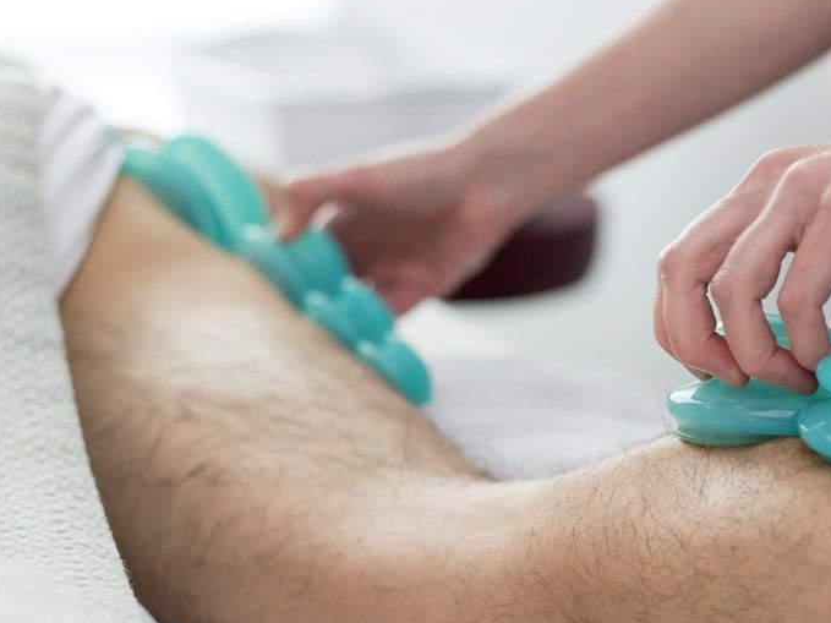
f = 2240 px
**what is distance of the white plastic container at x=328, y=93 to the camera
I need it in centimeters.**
209.3 centimeters.

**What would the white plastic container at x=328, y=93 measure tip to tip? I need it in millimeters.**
320 millimeters.

